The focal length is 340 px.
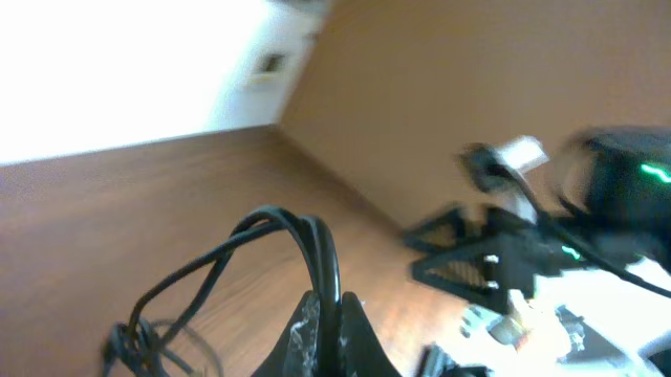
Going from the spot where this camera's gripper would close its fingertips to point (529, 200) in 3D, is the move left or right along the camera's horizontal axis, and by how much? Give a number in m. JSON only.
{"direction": "right", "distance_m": 0.171}

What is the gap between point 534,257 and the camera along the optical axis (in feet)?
0.891

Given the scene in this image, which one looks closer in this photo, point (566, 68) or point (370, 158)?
point (566, 68)

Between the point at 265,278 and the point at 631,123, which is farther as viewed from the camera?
the point at 631,123

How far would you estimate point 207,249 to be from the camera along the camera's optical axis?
0.606m

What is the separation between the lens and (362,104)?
100.4cm

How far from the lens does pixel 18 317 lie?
0.391 meters

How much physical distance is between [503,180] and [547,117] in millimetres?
644

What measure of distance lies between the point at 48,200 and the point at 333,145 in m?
0.728

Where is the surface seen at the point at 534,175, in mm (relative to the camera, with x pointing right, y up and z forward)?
(500, 35, 856)

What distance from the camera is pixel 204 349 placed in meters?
0.470

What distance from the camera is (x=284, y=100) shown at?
43.74 inches

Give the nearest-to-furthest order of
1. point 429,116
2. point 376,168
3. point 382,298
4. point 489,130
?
point 382,298 < point 489,130 < point 429,116 < point 376,168

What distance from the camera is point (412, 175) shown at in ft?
3.273

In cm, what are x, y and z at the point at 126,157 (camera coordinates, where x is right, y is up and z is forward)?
(-42.2, 6.4, 67.9)

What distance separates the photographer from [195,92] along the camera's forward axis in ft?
2.565

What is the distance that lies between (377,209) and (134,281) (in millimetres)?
711

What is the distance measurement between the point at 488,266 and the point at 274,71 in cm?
85.4

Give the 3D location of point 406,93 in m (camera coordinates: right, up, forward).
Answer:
(0.193, 0.264, 0.940)

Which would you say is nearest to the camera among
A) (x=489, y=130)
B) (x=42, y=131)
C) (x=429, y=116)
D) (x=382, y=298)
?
(x=42, y=131)

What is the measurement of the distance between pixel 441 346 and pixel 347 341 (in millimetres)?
757

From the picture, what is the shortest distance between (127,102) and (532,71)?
88.6 centimetres

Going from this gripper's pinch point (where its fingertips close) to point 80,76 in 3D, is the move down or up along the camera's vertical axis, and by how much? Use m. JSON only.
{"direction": "up", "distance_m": 0.219}

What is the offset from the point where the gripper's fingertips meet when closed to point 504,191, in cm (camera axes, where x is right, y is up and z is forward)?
(15.4, 3.2, 21.4)

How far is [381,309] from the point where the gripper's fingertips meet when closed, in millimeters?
661

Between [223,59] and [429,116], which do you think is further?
[429,116]

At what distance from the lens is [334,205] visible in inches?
37.14
